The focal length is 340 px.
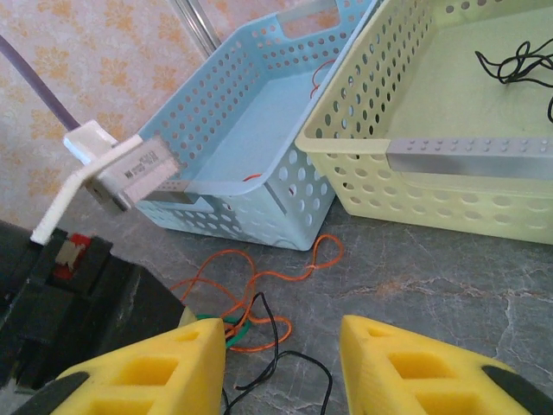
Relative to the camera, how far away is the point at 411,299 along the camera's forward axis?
19.6 centimetres

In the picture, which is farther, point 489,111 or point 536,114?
point 489,111

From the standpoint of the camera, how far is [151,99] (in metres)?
0.646

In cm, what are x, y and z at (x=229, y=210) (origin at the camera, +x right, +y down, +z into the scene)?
(-3.6, 0.4, 23.9)

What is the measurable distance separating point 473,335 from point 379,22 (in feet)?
0.795

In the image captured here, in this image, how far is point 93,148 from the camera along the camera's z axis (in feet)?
0.571

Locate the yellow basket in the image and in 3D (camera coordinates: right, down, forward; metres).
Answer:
[415,202], at (0.082, -0.001, 0.204)

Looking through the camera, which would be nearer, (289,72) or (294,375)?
(294,375)

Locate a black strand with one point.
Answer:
(271, 316)

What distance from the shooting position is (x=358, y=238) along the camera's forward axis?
0.793ft

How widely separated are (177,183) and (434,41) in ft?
1.024

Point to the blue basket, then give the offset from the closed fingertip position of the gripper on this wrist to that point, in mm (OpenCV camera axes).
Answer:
[233,202], offset (-31, -36, 131)

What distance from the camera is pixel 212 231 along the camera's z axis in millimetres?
297

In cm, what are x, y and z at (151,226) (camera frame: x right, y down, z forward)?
(-14.2, 2.5, 37.4)

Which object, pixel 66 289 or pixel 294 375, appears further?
pixel 294 375

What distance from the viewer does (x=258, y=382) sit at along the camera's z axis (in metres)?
0.203

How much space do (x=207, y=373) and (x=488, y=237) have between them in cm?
18.8

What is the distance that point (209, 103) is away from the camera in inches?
16.17

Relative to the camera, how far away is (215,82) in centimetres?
41.6

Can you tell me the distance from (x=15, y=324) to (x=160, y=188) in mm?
133

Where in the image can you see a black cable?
[511, 62]
